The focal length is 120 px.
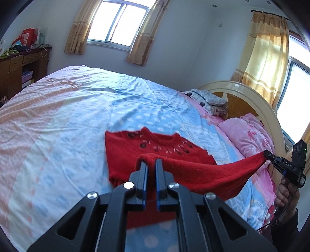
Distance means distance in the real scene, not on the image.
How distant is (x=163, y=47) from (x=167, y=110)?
1.722 m

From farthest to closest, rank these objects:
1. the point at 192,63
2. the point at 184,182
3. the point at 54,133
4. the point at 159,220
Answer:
the point at 192,63, the point at 54,133, the point at 159,220, the point at 184,182

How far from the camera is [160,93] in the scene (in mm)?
1023

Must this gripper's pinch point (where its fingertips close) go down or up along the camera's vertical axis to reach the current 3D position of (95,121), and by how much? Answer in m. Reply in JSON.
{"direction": "up", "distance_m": 0.075}

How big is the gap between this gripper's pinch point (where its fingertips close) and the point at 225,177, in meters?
0.123

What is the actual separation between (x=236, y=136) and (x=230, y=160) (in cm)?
35.5

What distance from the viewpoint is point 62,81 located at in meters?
0.516

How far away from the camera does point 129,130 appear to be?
0.425 metres

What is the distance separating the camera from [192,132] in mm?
602

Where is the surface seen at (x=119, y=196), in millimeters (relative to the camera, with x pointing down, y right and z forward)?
(40, -20, 64)

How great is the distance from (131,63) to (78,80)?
4.878 feet

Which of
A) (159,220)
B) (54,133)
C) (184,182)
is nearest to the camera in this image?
(184,182)

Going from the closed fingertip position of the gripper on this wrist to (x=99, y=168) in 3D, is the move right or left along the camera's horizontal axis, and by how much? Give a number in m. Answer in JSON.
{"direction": "left", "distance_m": 0.124}

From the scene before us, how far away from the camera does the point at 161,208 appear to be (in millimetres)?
63

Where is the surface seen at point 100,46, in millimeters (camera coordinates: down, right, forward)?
(-1474, -862, 1497)

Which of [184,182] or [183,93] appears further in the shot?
[183,93]

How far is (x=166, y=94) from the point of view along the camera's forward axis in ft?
3.559

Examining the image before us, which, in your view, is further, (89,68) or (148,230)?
(89,68)

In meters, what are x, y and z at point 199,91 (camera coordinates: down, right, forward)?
(-0.542, 0.646, 1.435)

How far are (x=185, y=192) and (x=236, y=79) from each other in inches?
66.85

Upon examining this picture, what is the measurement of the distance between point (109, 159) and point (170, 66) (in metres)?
2.229

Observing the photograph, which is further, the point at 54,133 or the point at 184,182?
the point at 54,133

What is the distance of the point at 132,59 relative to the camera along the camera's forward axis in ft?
5.612

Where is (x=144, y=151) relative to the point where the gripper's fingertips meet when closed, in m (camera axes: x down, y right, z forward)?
(0.025, -0.019, 0.232)

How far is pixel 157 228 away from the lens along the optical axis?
184 mm

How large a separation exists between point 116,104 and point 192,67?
7.091 ft

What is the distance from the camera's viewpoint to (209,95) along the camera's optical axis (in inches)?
54.66
